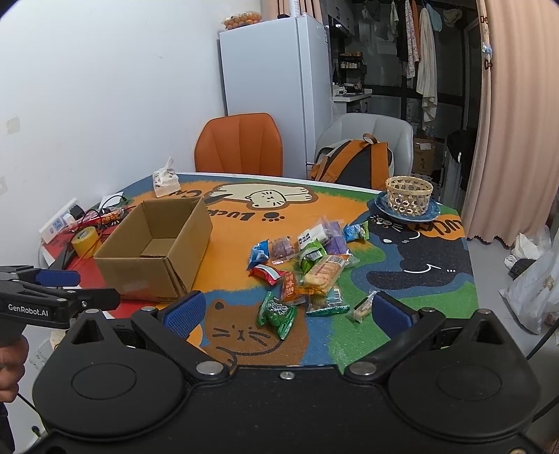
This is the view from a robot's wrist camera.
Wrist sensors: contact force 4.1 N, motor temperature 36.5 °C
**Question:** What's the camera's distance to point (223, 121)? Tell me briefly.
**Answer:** Estimated at 132.4 centimeters.

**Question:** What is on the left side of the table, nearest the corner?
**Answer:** An open cardboard box

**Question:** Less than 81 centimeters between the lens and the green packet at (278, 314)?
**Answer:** Yep.

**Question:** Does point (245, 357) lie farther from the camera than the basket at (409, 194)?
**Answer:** Nope.

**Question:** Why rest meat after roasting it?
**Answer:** Resting lets the juices settle, so the meat stays moist when cut.

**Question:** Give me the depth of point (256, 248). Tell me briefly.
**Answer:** Roughly 46.4 centimeters from the viewpoint.

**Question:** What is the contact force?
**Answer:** 4.1 N

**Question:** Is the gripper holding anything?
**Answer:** No, the gripper isn't holding or touching anything.

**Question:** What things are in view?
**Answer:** Table, cardboard box, snack packets, basket, chairs, backpack, fridge, curtains

